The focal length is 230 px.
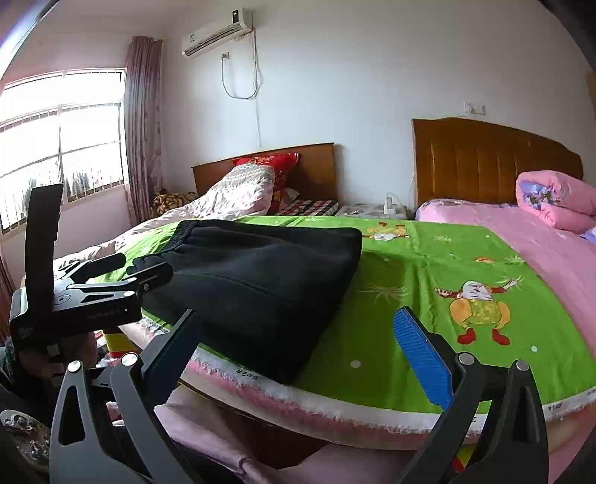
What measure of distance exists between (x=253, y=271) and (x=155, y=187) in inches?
99.78

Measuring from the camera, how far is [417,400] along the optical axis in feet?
0.440

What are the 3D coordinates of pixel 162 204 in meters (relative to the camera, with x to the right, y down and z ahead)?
(-1.302, -0.409, 1.895)

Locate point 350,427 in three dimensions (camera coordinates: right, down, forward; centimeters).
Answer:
(3.8, 13.4, 12.8)

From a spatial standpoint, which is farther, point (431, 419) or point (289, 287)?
point (289, 287)

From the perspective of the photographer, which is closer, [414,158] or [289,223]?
[289,223]

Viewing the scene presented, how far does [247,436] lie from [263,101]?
210.9 centimetres

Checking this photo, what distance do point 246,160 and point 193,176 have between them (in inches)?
32.54

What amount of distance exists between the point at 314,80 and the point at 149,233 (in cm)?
163.2

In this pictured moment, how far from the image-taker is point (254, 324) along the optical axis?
0.175 m

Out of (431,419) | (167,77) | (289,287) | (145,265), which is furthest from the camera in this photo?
(167,77)

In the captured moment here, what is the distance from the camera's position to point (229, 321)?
0.587 ft

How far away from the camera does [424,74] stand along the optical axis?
3.734 feet

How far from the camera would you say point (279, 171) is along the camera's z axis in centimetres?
162.3

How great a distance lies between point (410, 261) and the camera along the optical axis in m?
0.365

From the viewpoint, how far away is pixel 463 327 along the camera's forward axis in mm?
198

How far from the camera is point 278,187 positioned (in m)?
1.578

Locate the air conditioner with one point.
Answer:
(216,34)
